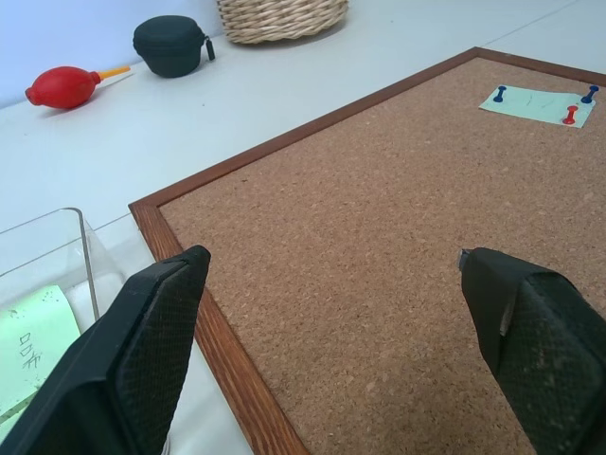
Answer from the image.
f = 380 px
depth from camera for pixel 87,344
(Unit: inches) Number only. 2.4
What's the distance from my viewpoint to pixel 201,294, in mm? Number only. 100
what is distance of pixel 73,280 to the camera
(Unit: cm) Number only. 23.6
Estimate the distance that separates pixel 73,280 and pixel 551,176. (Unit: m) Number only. 0.312
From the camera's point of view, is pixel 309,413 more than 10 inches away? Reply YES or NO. NO
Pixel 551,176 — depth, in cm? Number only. 23.6
